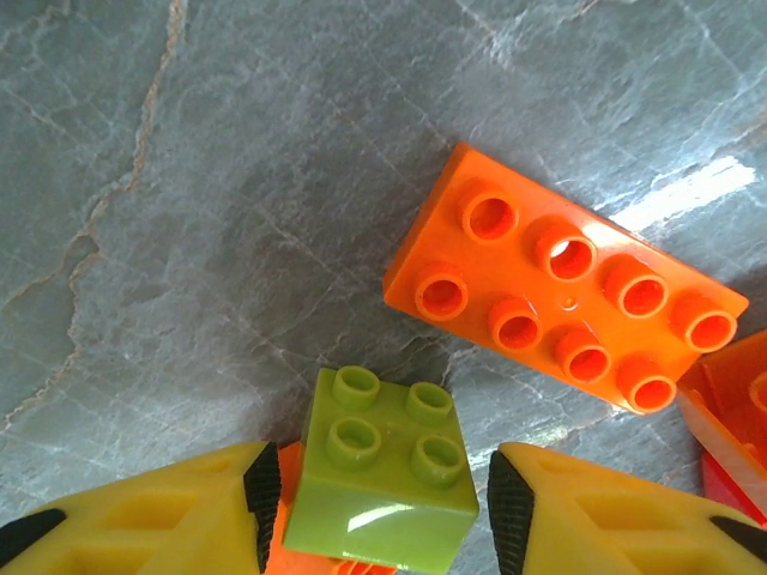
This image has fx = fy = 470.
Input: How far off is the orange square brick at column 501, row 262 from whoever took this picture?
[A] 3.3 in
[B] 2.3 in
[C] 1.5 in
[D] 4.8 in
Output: A
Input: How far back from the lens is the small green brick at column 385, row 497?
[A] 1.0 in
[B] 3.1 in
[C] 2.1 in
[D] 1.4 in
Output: B
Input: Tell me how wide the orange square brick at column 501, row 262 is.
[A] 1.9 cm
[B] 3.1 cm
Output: B
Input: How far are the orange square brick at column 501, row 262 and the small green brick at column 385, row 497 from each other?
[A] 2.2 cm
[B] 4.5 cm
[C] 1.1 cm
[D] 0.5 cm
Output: B
